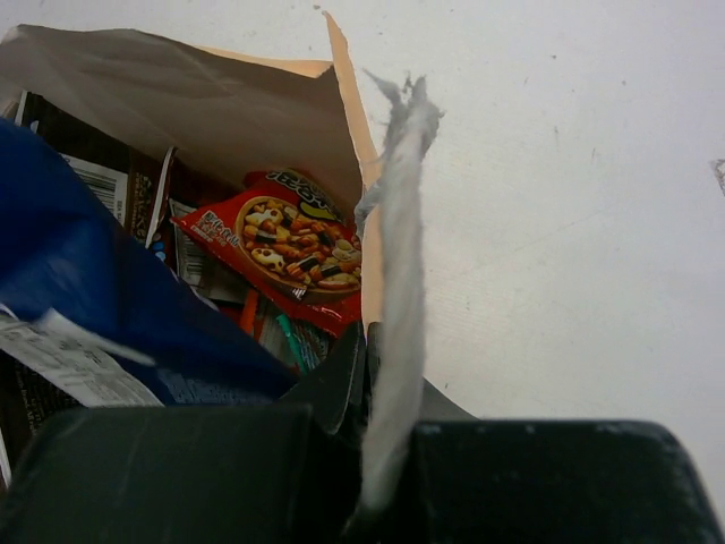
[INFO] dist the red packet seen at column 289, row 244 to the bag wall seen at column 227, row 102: 0.075 m
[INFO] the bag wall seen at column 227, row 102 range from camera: 0.189 m
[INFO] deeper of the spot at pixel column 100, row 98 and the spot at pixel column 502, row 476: the spot at pixel column 100, row 98
